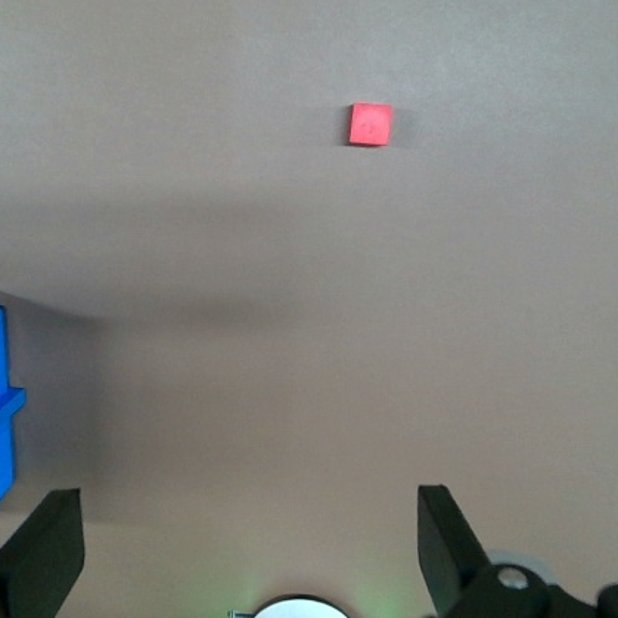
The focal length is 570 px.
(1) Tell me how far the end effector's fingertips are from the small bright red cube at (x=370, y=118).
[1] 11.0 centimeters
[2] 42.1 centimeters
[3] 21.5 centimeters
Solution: [2]
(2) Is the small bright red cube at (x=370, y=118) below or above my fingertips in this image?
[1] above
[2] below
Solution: [1]
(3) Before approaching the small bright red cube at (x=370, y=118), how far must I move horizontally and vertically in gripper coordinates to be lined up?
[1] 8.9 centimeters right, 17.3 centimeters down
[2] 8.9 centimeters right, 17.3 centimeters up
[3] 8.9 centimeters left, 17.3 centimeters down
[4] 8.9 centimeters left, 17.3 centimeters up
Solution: [2]
